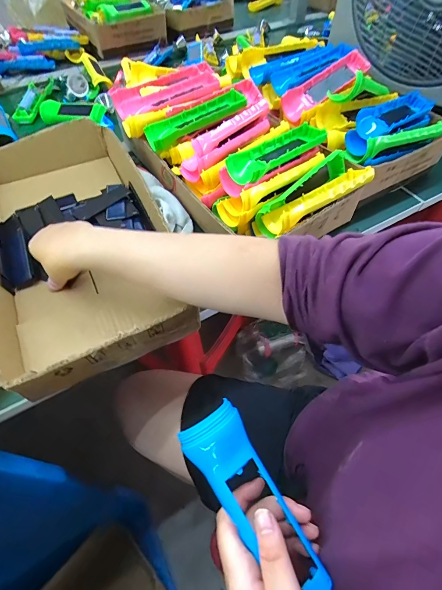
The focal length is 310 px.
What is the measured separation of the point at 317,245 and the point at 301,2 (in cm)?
120.6

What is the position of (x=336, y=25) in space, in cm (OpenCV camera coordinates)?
(24.8, -58.0, 67.2)

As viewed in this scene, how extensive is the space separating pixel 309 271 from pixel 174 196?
0.30m

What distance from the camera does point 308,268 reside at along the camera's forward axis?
10.09 inches

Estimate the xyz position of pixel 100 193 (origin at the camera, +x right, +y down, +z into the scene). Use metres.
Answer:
(-0.200, -0.167, 0.516)

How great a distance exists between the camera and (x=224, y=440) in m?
0.24

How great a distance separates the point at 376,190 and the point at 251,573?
51.8 centimetres

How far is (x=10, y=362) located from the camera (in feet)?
1.07

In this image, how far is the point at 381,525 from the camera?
21.1 centimetres

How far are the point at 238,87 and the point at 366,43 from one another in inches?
13.15

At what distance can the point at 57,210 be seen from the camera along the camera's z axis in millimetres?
484

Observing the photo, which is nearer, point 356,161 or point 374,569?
point 374,569

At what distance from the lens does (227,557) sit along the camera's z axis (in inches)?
8.77

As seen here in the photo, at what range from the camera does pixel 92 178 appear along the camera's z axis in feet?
1.71

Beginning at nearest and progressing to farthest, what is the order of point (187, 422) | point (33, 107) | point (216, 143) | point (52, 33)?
point (216, 143), point (187, 422), point (33, 107), point (52, 33)

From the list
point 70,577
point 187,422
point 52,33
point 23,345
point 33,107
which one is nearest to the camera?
point 23,345

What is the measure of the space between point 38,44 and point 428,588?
1.26m

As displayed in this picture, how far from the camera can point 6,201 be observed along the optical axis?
49.7 cm

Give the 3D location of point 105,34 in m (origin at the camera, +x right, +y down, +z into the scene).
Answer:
(-0.322, -0.724, 0.867)

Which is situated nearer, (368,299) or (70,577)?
(368,299)

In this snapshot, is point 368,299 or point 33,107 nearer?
point 368,299

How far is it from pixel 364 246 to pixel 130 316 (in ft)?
0.91

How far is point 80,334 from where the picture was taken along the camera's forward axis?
382mm
